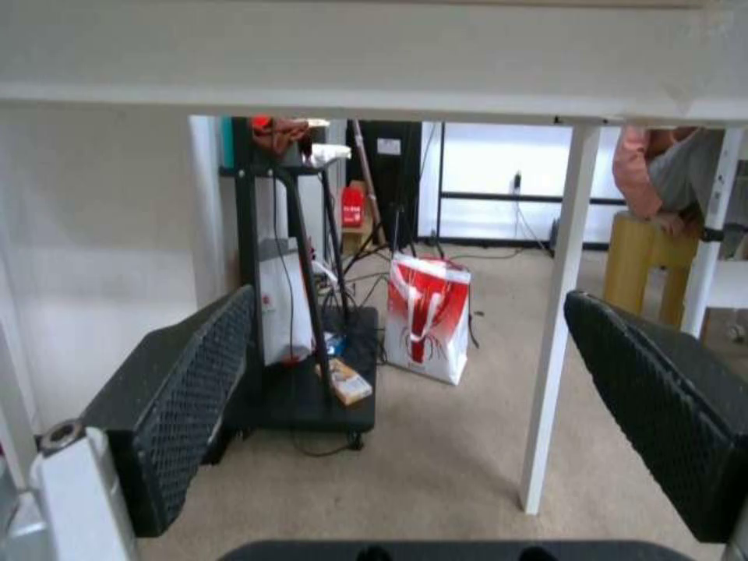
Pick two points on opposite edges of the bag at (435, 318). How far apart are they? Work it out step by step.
Real span ≈ 28.6 cm
Opposite edges: (387, 316), (468, 321)
Span in pixels = √((468 − 387)² + (321 − 316)²) = 81 px
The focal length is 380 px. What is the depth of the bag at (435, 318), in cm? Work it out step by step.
Distance = focal length × real span / span in pixels = 380 × 28.6 / 81 = 134.2 cm
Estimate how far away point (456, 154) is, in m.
2.83
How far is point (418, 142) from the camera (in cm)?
270.5
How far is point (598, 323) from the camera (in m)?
0.10
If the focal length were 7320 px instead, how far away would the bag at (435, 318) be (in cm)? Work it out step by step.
Distance = focal length × real span / span in pixels = 7320 × 28.6 / 81 = 2584.6 cm
